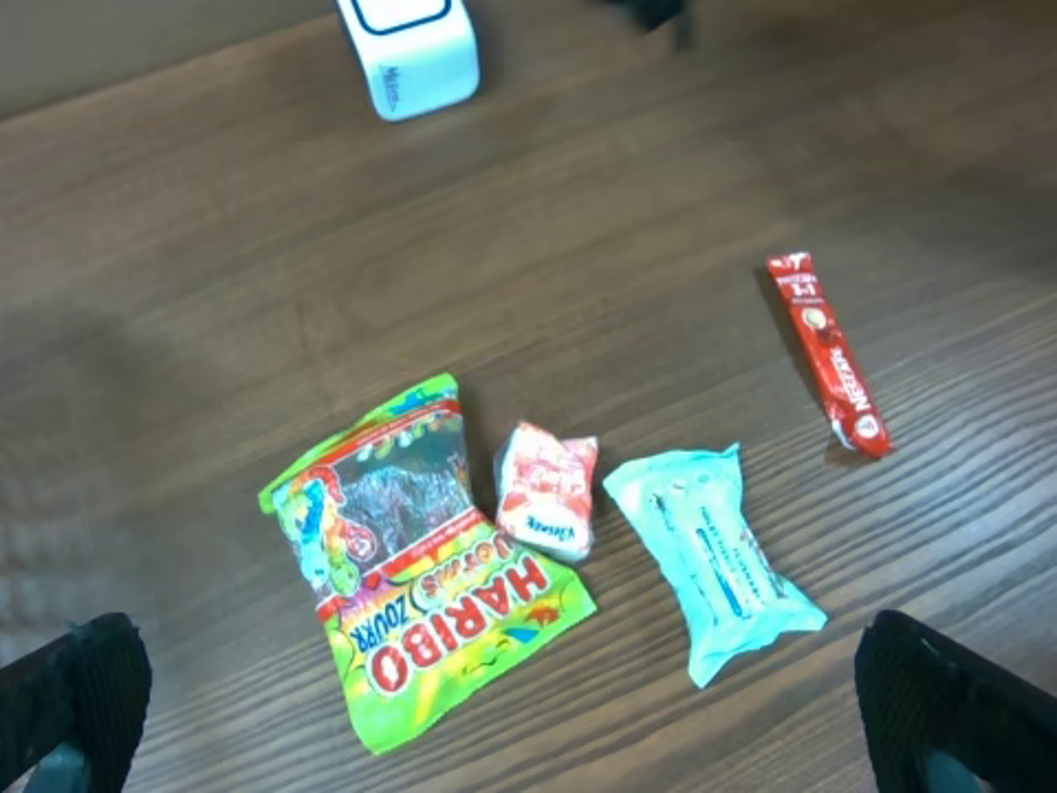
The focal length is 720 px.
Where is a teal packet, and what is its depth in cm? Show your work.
Position in the image: (677, 487)
Edges: (664, 454), (759, 648)
Apparent size = sqrt((759 - 664)^2 + (648 - 454)^2) = 216 px
Actual size: about 11.6 cm
Distance from the camera = focal length * actual size / apparent size = 720 * 11.6 / 216 = 38.7 cm
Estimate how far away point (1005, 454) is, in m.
0.44
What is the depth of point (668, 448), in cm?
45.0
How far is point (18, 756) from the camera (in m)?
0.07
